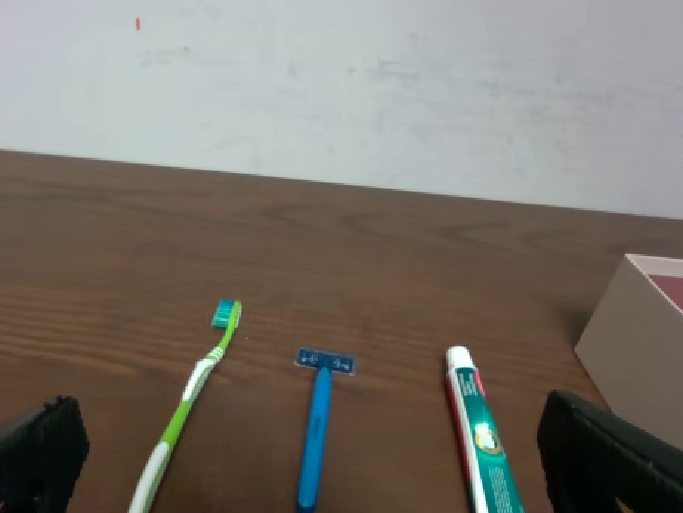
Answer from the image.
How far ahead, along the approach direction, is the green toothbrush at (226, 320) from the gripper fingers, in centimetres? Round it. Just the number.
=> 23
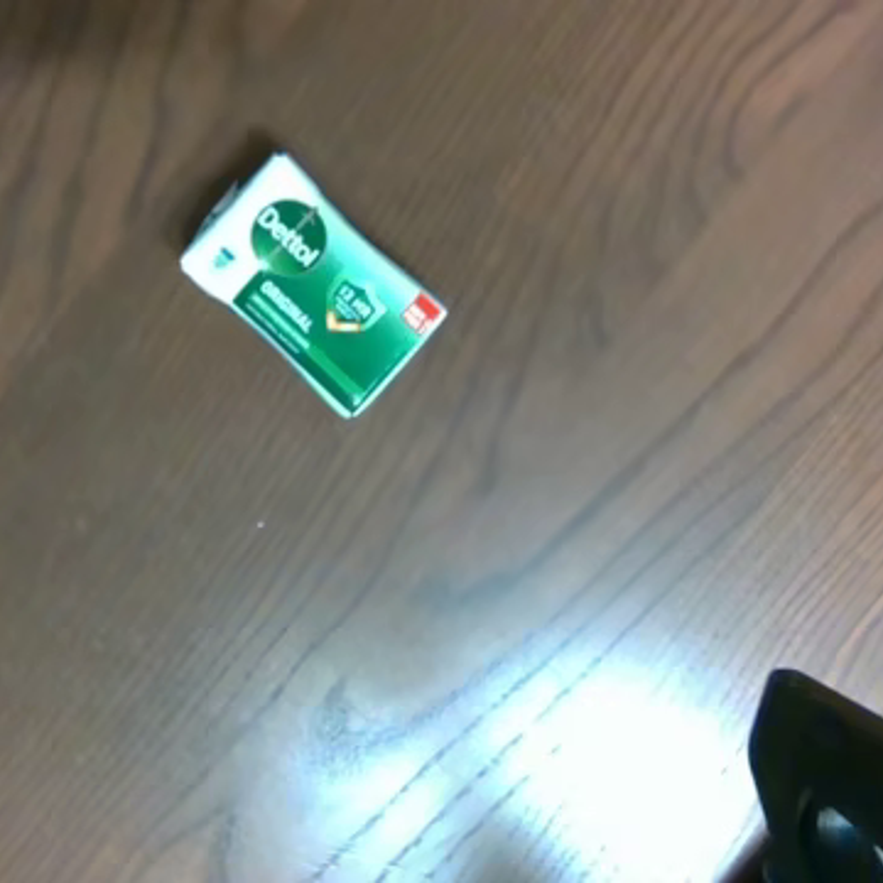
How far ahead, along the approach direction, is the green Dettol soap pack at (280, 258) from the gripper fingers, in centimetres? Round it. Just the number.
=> 22
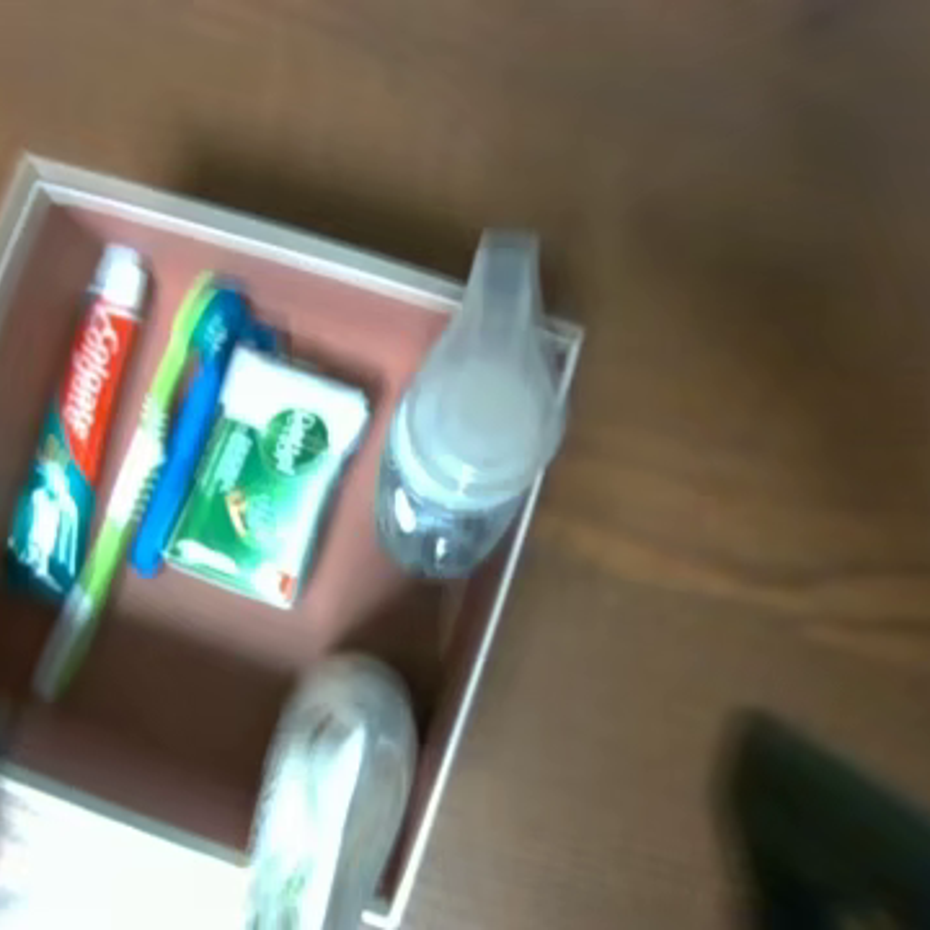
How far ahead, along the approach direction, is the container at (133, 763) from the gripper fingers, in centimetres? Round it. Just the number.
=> 17
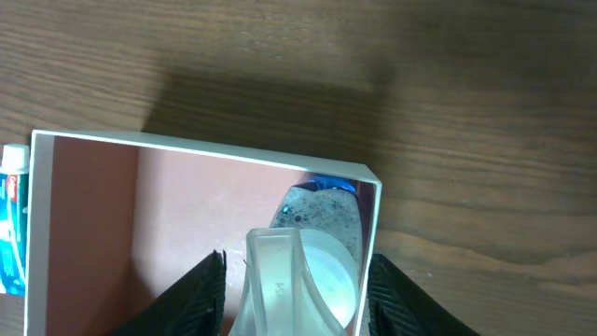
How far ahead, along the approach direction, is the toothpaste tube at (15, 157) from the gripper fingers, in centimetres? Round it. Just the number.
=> 16
